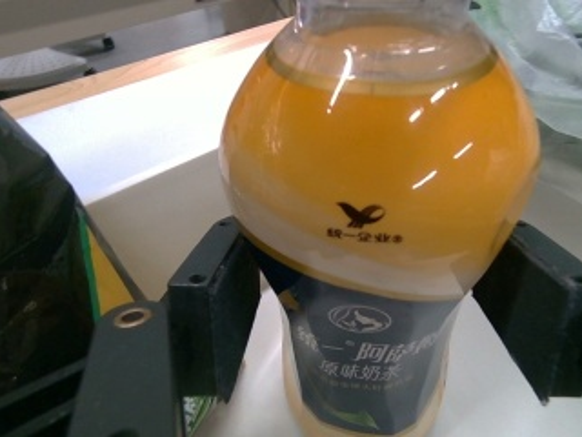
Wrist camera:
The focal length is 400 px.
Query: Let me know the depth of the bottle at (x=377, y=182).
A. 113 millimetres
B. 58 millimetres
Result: B. 58 millimetres
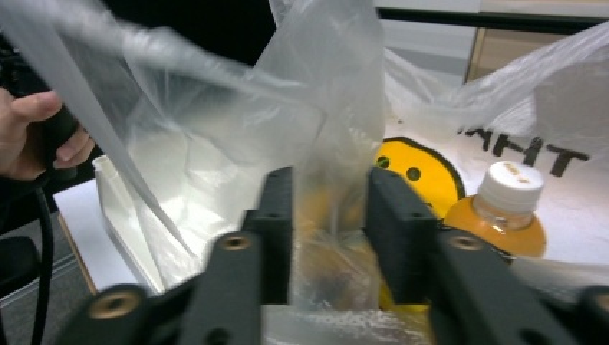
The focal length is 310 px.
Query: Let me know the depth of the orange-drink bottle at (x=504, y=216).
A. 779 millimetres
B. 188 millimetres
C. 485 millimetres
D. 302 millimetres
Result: B. 188 millimetres
